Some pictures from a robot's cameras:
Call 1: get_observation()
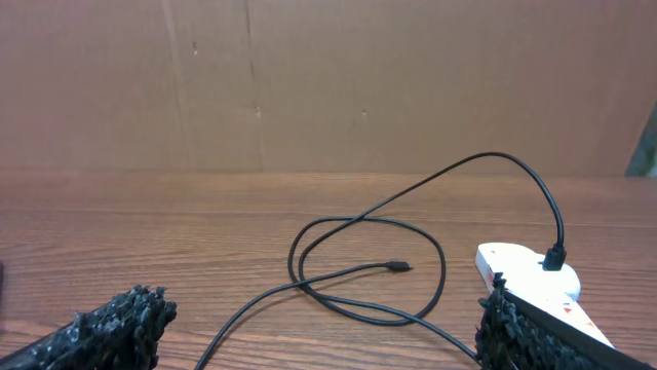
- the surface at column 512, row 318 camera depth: 8.1 cm
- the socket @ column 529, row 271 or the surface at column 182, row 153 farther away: the surface at column 182, row 153
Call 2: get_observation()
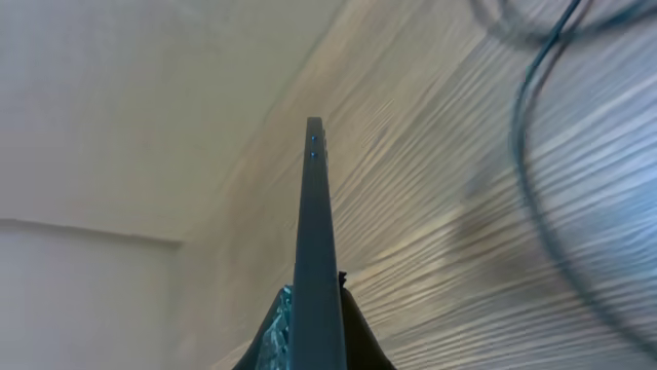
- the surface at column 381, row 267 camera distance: 32.7 cm
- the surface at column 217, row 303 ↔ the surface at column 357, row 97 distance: 50.4 cm
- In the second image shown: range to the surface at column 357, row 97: 41.8 cm
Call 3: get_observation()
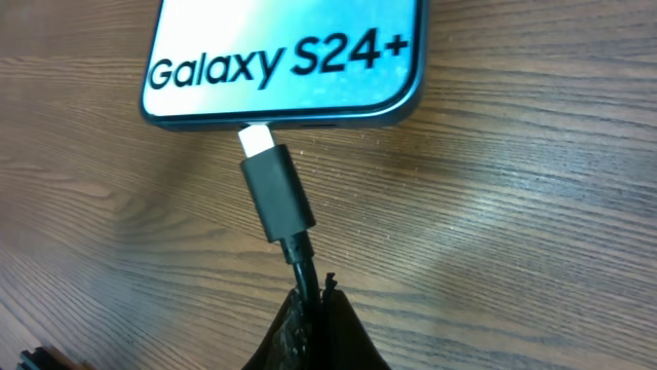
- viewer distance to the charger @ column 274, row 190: 7.8 cm
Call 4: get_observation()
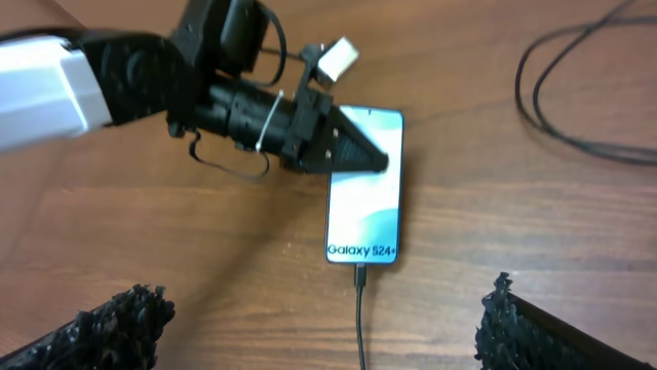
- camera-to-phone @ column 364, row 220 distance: 33.3 cm
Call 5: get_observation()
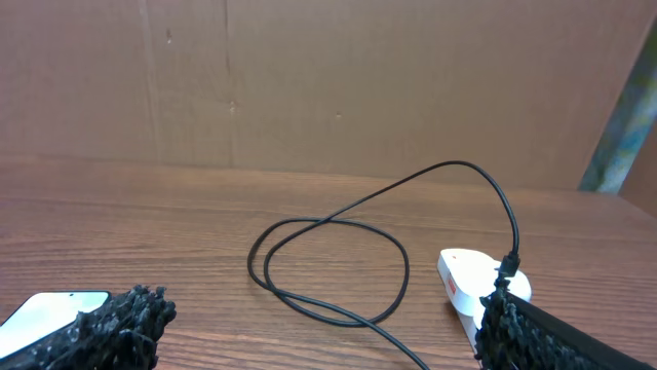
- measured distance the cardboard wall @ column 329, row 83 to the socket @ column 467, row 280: 39.7 cm
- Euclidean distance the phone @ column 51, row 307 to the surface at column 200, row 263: 13.7 cm
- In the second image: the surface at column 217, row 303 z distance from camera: 67.0 cm
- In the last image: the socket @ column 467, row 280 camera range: 30.9 cm
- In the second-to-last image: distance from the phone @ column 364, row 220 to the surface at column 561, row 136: 22.9 cm
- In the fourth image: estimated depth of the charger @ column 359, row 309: 35.1 cm
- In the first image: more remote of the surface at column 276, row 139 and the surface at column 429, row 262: the surface at column 276, row 139
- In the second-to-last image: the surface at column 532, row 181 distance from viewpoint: 34.5 cm
